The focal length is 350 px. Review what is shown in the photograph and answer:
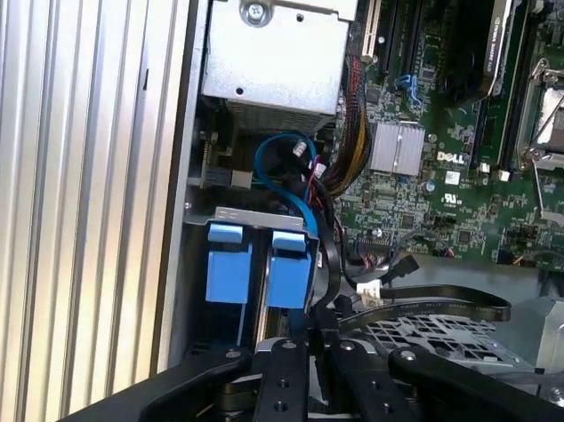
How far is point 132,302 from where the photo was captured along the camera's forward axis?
1.097 feet

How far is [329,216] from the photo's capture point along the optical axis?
241mm

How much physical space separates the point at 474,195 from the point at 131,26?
1.138 ft

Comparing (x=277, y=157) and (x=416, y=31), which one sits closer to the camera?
(x=277, y=157)

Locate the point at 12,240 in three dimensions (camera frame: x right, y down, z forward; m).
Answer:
(-0.245, 0.027, 0.316)

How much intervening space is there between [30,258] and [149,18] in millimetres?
243

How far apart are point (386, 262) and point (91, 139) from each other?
290mm

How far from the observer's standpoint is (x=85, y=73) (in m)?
0.310

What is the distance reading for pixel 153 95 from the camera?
0.319 m

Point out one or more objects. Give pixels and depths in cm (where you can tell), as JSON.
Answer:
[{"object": "grey drive cage", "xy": [256, 221], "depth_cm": 17.5}, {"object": "blue cable", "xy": [260, 162]}]

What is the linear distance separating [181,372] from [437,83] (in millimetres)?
312

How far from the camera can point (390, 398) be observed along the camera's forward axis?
0.082 metres

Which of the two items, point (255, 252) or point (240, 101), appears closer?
point (240, 101)

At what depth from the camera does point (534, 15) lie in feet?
0.984

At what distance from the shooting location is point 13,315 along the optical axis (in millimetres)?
323

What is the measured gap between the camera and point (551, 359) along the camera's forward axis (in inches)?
10.08

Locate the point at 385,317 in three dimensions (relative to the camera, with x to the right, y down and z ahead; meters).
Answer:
(0.056, 0.058, 0.188)

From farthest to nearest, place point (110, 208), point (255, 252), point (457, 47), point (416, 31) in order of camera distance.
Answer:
point (110, 208), point (416, 31), point (457, 47), point (255, 252)
